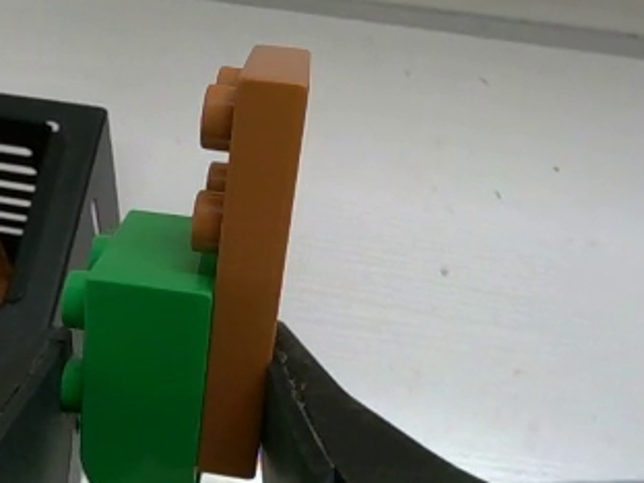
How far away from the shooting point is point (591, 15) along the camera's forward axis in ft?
1.794

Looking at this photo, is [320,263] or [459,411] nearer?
[459,411]

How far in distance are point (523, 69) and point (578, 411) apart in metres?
0.213

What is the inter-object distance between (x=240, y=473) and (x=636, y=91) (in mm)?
451

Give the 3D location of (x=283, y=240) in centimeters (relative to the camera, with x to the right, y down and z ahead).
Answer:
(-0.6, 0.0, 11.5)

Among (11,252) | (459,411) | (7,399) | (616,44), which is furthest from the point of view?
(616,44)

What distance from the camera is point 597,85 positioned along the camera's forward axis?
513 millimetres

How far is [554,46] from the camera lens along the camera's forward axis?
52.5 centimetres

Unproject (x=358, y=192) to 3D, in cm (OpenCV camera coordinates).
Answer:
(1.8, -2.6, 44.7)

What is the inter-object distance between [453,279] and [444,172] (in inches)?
2.63

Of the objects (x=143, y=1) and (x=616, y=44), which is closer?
(x=143, y=1)

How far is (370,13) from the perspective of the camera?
0.520 metres

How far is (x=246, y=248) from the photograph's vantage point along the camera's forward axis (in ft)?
0.377

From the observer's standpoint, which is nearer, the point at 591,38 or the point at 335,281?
the point at 335,281

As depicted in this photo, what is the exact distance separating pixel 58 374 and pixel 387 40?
419mm

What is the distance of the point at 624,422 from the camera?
0.405m

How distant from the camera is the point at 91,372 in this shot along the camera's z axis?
0.122m

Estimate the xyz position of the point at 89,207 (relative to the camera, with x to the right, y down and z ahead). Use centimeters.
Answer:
(-8.2, -1.2, 28.1)

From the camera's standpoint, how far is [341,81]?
48.6cm

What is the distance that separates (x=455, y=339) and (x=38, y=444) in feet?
1.052

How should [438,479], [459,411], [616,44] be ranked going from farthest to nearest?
[616,44]
[459,411]
[438,479]

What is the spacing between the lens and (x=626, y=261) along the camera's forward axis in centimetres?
45.1

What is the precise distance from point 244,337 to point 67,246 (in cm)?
15.9
